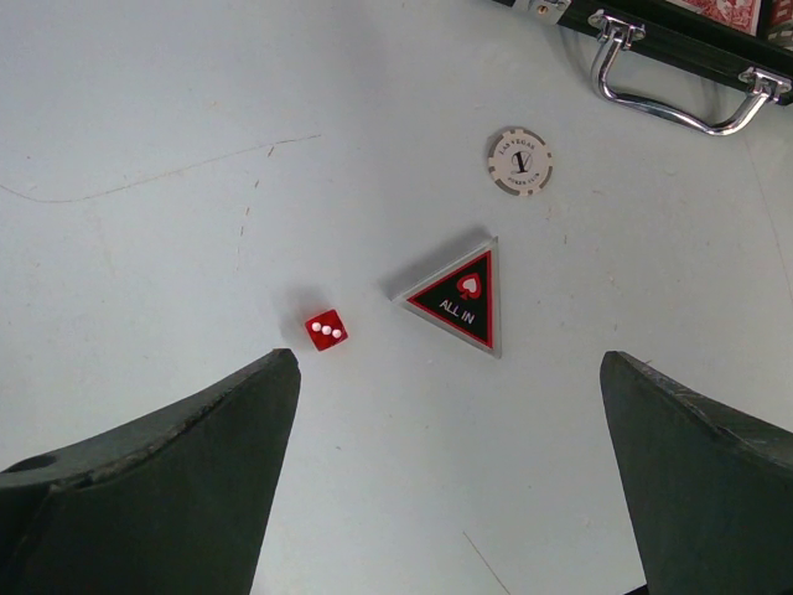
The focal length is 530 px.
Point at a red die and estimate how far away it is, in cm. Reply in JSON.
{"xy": [327, 331], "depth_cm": 27.4}
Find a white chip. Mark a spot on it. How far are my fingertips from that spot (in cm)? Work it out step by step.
Where the fingertips would meet: at (444, 362), depth ≈ 14.9 cm
White chip: at (517, 158), depth ≈ 31.7 cm
Forward = object depth - fingertip depth = 31.7 - 14.9 = 16.8 cm
Right of the fingertips ≈ 4.0 cm
Down from the fingertips ≈ -10.1 cm
Total distance = sqrt(forward^2 + right^2 + down^2) = sqrt(16.8^2 + 4.0^2 + (-10.1)^2) = 20.0 cm
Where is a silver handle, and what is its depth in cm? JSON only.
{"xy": [618, 31], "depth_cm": 30.4}
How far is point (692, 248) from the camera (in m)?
0.35
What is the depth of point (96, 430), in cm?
26.2
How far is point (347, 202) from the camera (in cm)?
29.6
